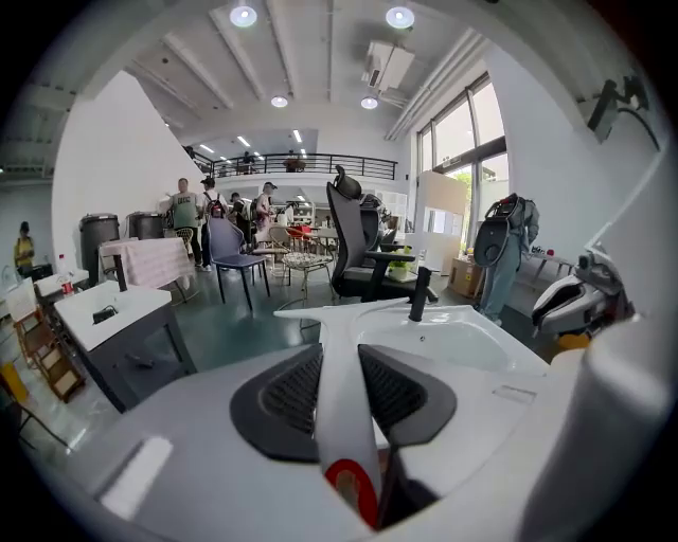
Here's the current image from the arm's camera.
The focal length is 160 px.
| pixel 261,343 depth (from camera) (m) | 0.96 |
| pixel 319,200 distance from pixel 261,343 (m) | 6.02 |
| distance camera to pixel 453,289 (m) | 2.14 |
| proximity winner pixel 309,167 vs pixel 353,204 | pixel 353,204 |
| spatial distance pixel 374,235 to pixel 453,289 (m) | 1.77 |
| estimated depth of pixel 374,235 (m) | 1.36 |
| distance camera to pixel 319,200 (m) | 6.02 |
